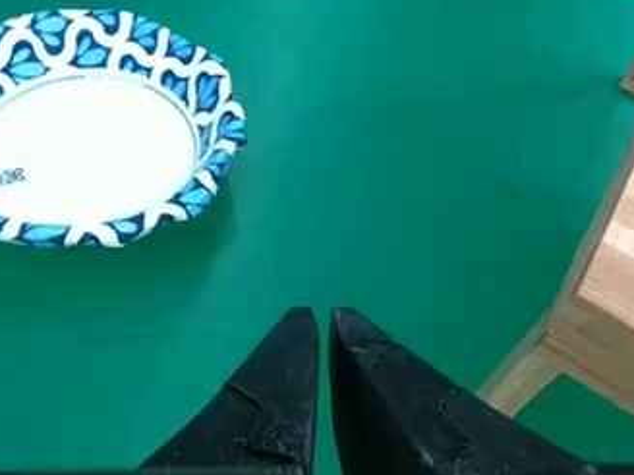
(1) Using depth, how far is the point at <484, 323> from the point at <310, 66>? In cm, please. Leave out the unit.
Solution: 22.8
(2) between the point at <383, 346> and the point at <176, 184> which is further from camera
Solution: point at <176, 184>
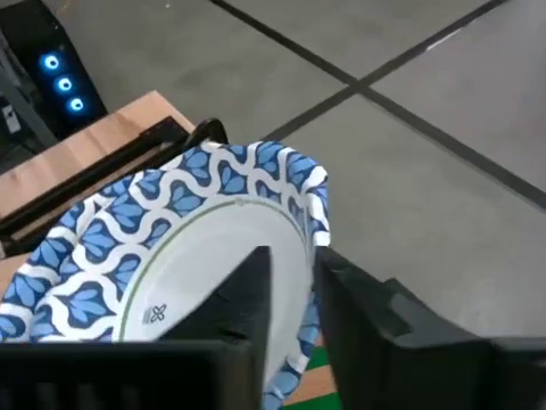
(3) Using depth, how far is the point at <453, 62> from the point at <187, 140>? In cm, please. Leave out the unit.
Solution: 185.9
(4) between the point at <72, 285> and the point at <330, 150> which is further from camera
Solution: point at <330, 150>
